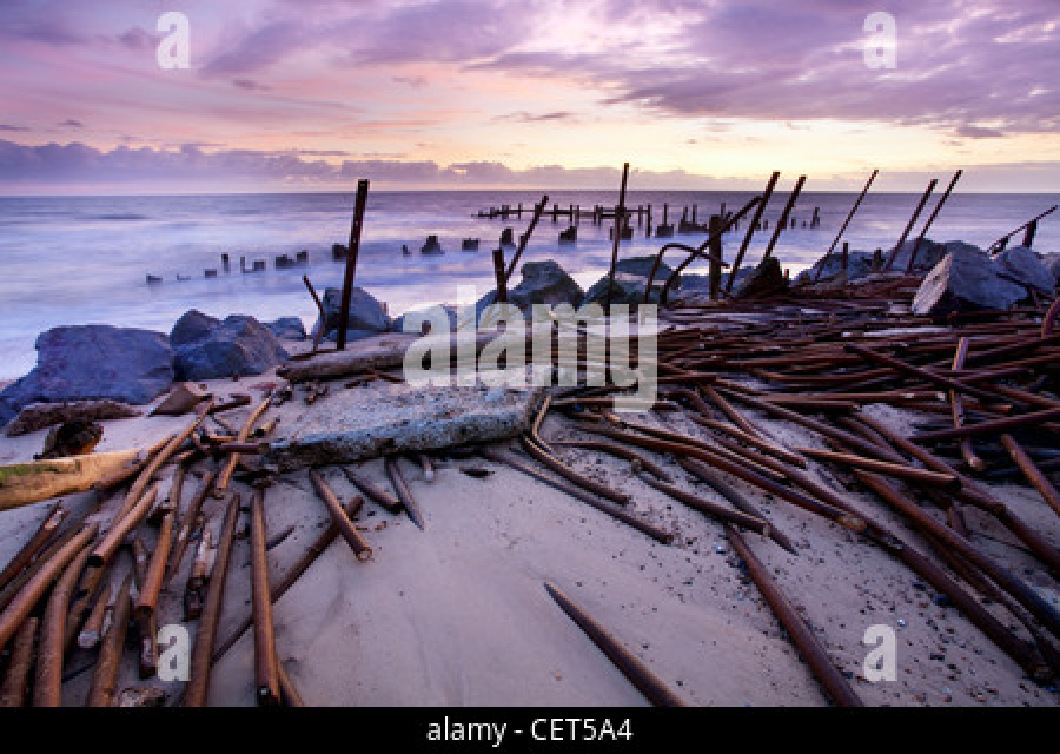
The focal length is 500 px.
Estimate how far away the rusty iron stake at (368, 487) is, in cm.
295.3
